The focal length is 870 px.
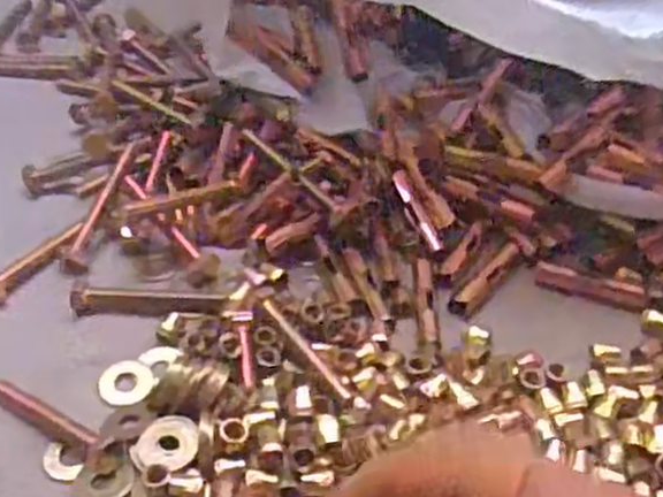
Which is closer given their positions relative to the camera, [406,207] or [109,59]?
[406,207]

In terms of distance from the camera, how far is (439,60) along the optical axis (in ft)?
1.506

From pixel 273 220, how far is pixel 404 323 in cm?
7.9

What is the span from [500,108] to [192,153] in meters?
0.152

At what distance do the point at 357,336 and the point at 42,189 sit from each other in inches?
7.02

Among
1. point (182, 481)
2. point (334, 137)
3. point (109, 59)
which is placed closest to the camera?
point (182, 481)

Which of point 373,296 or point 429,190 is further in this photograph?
point 429,190

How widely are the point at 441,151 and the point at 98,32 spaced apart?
0.220m

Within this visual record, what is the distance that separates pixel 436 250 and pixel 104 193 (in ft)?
0.495

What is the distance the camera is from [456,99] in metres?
0.442

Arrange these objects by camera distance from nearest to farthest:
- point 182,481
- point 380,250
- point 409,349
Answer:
1. point 182,481
2. point 409,349
3. point 380,250

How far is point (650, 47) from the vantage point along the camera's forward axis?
31.8 cm

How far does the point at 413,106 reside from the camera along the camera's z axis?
44.2cm

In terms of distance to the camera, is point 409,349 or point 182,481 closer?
point 182,481

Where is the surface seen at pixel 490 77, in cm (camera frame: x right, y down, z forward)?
(8.2, -8.8, 44.9)

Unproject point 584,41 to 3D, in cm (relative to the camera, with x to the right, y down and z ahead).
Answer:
(9.3, -7.6, 31.9)

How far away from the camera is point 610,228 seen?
382 millimetres

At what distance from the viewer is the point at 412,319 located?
0.356 m

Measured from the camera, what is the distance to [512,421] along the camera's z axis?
31.3 cm

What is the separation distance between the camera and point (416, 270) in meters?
0.376

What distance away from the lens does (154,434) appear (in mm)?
308

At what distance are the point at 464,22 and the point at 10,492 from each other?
237 millimetres

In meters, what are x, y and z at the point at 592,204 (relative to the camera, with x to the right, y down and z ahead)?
(0.116, -0.020, 0.387)
